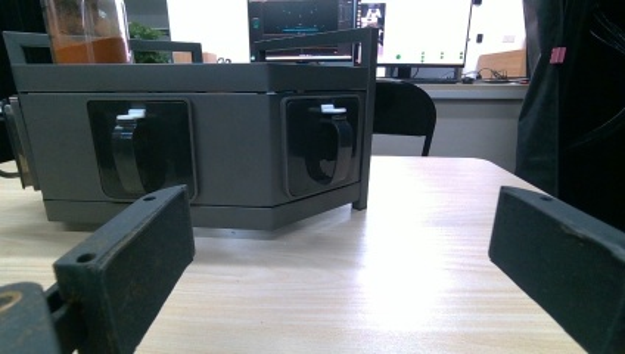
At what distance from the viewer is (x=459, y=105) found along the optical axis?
159.2cm

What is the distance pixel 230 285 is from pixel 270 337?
6.2cm

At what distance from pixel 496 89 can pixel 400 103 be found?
2.669ft

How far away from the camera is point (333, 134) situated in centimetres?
29.5

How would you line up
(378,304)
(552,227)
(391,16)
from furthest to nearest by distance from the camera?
(391,16), (378,304), (552,227)

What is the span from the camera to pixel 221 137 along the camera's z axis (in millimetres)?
269

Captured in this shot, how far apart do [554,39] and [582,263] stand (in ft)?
4.802

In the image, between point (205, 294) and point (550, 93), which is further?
point (550, 93)

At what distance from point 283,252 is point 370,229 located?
0.098 meters

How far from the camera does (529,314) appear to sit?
0.671 ft

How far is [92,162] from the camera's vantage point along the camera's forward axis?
0.936 ft

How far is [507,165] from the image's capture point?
165.0 centimetres

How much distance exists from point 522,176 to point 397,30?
99.7 cm

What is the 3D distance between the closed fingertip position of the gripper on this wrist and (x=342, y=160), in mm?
192

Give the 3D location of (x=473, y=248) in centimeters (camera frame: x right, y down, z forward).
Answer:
(14.8, 6.5, 29.1)

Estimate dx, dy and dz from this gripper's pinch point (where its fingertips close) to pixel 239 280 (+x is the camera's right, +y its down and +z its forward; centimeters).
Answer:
(-6.3, 7.2, 12.9)

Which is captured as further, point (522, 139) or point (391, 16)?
point (391, 16)

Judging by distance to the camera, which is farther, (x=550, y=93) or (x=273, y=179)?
(x=550, y=93)

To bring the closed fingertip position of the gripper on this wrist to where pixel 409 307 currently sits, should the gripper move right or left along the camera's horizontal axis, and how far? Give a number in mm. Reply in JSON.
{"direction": "right", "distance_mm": 56}

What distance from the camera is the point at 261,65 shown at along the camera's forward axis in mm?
251

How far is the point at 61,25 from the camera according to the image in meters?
0.283

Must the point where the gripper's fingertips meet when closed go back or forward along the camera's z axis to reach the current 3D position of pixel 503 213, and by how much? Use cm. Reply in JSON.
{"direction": "back", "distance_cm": 2.0}

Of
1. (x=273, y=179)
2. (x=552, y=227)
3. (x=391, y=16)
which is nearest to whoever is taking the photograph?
(x=552, y=227)

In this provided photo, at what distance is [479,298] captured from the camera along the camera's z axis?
0.726ft

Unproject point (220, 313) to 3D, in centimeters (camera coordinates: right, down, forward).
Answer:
(-5.9, 8.8, 20.6)

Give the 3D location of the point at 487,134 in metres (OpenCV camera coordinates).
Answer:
(0.889, -0.214, 1.618)

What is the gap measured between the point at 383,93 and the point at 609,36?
828mm
